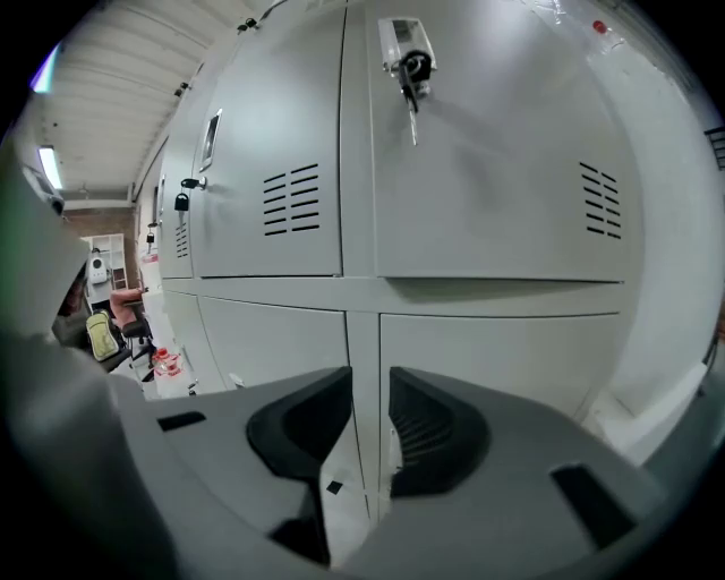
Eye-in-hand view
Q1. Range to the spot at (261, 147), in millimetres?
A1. 139

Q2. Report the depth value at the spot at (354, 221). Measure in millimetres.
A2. 131

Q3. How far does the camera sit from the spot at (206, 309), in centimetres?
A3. 22.5

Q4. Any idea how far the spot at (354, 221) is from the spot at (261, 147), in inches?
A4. 5.7

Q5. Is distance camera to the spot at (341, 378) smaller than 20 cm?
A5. Yes.

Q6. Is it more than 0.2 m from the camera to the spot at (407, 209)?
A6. No.

